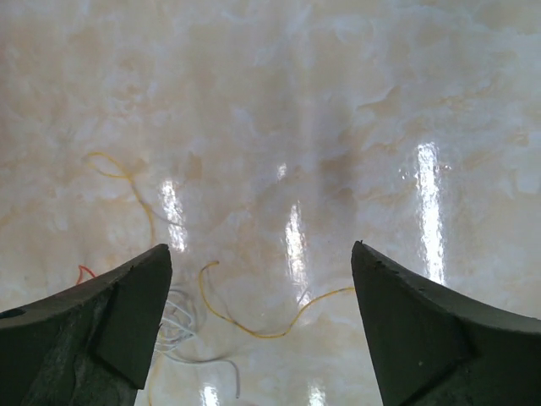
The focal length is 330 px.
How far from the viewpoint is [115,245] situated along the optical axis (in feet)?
0.904

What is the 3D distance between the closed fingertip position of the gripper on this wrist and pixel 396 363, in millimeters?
70

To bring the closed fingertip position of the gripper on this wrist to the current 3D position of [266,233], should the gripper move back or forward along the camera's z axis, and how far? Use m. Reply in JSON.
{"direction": "forward", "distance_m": 0.095}

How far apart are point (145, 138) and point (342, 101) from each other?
14.8cm

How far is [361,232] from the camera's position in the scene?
0.751ft

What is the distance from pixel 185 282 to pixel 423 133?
0.674 feet

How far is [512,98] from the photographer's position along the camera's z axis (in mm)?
196

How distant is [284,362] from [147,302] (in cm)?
17.7

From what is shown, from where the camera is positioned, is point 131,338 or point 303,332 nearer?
point 131,338

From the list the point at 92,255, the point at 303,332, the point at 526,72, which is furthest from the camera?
the point at 92,255

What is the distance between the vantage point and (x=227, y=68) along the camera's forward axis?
230 millimetres

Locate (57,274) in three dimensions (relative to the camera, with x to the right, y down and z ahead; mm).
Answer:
(-191, 62, 294)

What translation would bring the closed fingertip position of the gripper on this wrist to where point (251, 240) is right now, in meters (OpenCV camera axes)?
(-0.010, 0.006, 0.099)

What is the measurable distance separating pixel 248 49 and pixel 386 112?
0.102 meters

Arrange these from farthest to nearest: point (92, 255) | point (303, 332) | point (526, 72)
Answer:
1. point (92, 255)
2. point (303, 332)
3. point (526, 72)

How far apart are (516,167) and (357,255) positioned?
13.6 centimetres

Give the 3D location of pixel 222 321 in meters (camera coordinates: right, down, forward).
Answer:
(-0.038, 0.093, 0.265)

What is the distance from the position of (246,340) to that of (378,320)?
0.173m

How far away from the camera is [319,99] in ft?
0.723

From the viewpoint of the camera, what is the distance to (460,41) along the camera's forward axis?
0.197 m

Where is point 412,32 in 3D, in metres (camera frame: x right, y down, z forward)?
(0.087, -0.107, 0.202)

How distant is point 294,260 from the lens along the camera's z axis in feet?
0.798

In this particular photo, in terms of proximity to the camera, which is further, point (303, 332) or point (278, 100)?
point (303, 332)

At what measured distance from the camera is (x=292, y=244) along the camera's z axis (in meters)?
0.242

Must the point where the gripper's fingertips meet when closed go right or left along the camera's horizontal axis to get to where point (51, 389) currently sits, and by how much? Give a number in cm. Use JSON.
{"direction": "left", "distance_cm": 4.1}

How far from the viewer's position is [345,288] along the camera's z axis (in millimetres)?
238

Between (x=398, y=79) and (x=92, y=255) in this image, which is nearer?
(x=398, y=79)
